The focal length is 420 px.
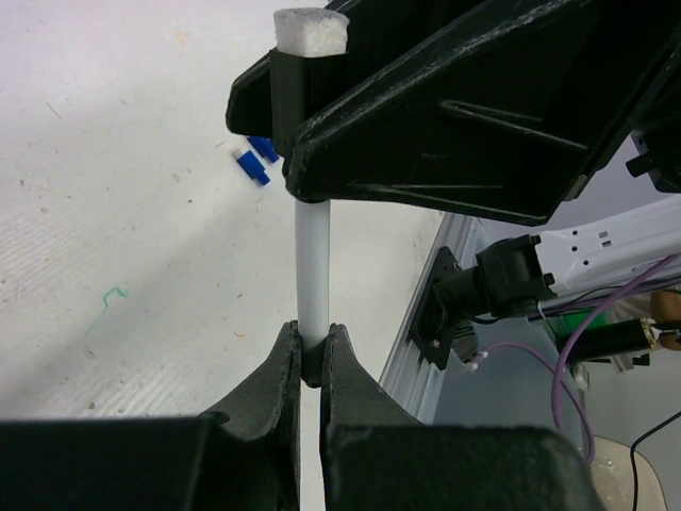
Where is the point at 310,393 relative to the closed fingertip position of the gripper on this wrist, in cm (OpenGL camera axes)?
(0.1, -0.3, 6.4)

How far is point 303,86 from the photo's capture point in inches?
3.40

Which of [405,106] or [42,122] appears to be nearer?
[405,106]

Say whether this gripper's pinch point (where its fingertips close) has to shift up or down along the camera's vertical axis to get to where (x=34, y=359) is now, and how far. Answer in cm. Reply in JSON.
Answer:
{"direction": "down", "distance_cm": 2.8}

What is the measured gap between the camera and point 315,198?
0.093 meters

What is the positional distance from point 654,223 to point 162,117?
1.512 ft

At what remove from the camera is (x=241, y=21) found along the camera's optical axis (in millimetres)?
448

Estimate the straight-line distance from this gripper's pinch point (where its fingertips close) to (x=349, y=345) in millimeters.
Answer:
33

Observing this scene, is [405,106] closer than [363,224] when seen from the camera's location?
Yes

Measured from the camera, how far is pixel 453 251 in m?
0.668

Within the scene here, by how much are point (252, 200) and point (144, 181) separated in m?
0.098

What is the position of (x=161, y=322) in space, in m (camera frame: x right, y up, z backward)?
(-0.123, -0.042, -0.274)

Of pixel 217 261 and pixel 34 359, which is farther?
pixel 217 261

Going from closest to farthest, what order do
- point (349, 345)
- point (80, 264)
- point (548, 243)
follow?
point (349, 345) < point (80, 264) < point (548, 243)

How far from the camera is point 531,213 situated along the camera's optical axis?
12.0 cm

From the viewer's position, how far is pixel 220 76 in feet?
1.298

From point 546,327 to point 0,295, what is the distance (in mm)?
939

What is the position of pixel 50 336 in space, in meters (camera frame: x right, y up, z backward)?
(-0.162, -0.043, -0.223)

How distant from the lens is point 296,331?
0.417ft

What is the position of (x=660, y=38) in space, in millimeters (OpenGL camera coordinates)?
(72, 51, -95)

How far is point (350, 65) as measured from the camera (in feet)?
0.372

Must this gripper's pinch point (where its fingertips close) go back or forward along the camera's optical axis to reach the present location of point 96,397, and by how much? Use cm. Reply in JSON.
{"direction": "forward", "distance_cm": 8.2}

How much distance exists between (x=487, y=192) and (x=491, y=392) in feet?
1.843

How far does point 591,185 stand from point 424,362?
45.4 cm

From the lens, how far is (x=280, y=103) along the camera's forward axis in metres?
0.092

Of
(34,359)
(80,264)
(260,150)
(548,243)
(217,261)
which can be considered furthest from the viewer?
(548,243)

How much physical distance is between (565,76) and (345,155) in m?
0.064
